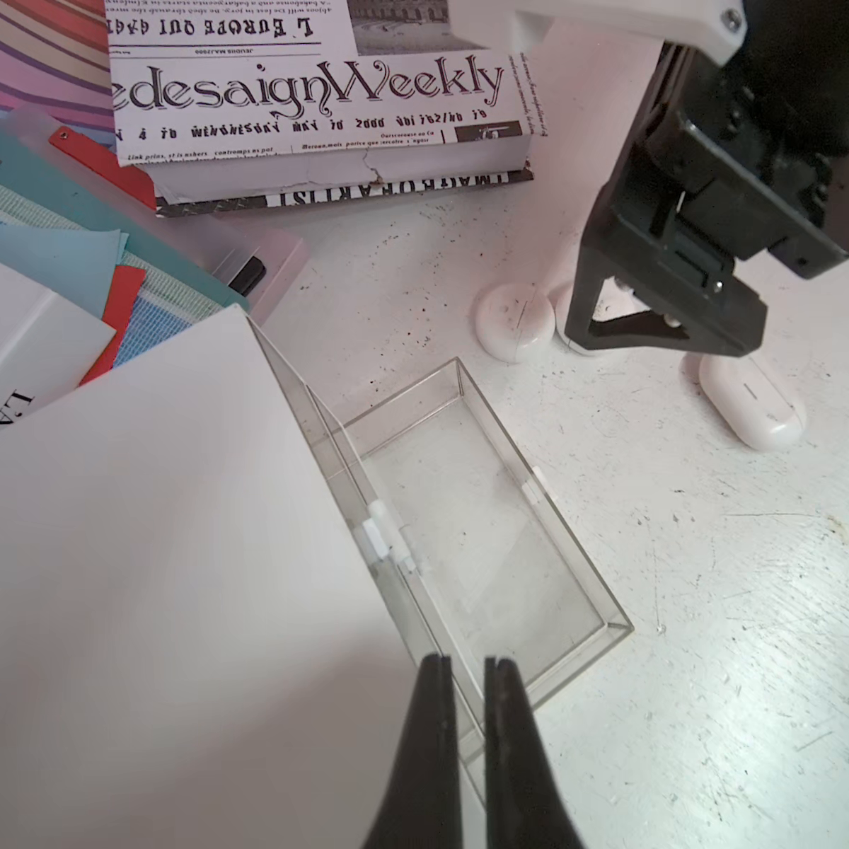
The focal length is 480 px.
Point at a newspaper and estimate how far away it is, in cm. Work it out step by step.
Position in the image: (235, 78)
Opposite edges: (111, 82), (525, 59)
Span in pixels = sqrt((525 - 111)^2 + (82 - 59)^2) = 415 px
True span ≈ 25.0 cm
Depth = focal length * true span / span in pixels = 480 * 25.0 / 415 = 28.9 cm
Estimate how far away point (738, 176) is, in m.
0.13
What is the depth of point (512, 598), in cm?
25.4
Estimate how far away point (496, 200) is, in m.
0.35
